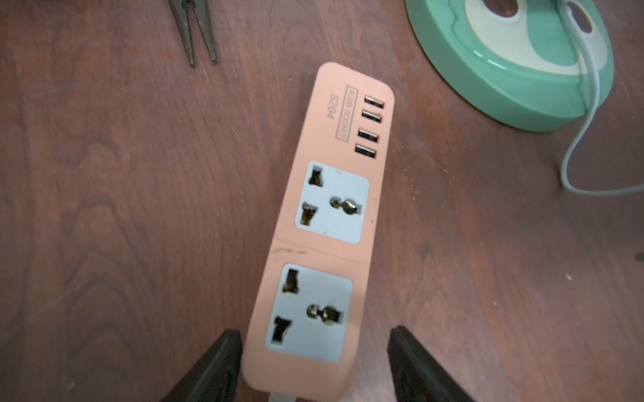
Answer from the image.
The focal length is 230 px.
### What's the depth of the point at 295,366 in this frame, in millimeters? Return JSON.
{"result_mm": 83}

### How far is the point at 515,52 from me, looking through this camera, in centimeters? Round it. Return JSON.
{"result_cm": 17}

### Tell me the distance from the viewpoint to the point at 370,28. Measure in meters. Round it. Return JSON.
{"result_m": 0.18}

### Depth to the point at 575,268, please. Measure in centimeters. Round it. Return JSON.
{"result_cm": 18}

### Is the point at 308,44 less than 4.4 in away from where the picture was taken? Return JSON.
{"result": false}

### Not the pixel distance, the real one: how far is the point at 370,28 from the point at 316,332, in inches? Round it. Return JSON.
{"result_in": 8}

